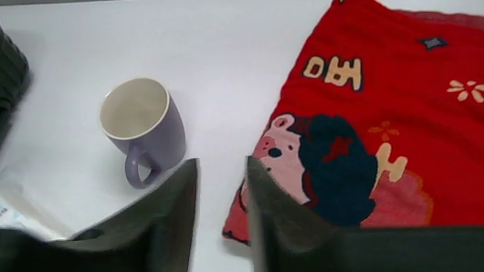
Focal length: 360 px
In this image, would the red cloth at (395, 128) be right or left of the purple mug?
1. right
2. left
1
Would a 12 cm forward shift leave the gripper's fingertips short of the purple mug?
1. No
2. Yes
2
